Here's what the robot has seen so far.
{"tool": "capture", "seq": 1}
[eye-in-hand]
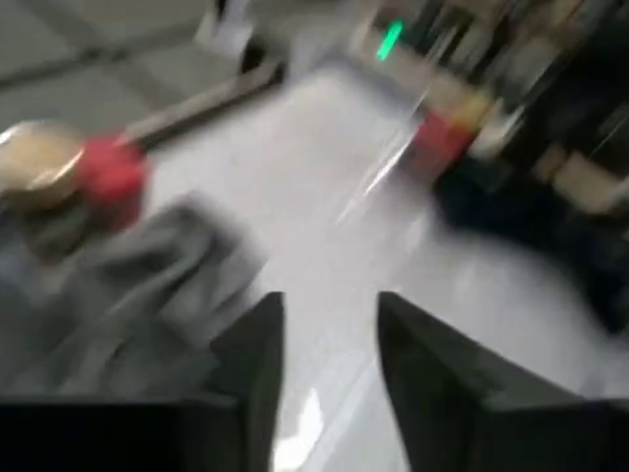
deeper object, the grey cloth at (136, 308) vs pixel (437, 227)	Pixel (437, 227)
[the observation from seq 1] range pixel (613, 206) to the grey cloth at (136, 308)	0.697 meters
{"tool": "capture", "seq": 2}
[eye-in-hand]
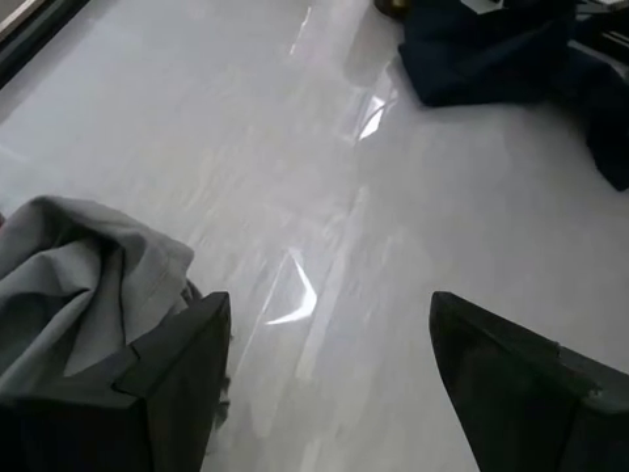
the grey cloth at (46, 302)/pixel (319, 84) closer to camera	The grey cloth at (46, 302)
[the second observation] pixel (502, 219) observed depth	0.399 meters
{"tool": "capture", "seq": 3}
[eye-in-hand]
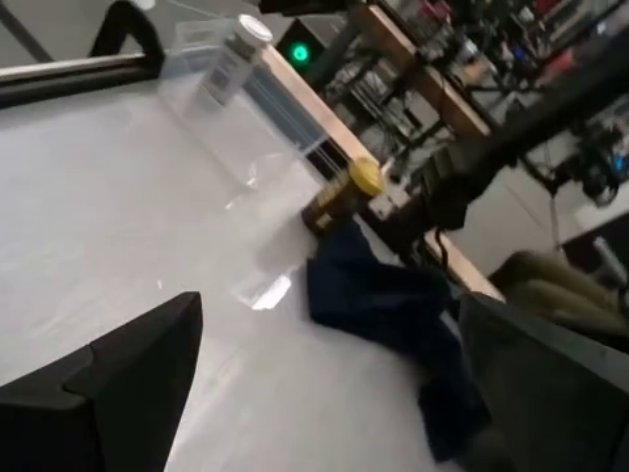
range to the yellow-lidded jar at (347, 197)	0.493 meters
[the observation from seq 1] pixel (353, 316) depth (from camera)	0.434 meters
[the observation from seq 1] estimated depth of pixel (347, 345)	0.410 meters
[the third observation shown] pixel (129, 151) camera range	0.418 meters
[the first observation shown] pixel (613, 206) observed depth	0.666 meters
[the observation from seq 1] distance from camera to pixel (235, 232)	0.345 meters
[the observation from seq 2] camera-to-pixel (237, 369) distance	0.287 meters
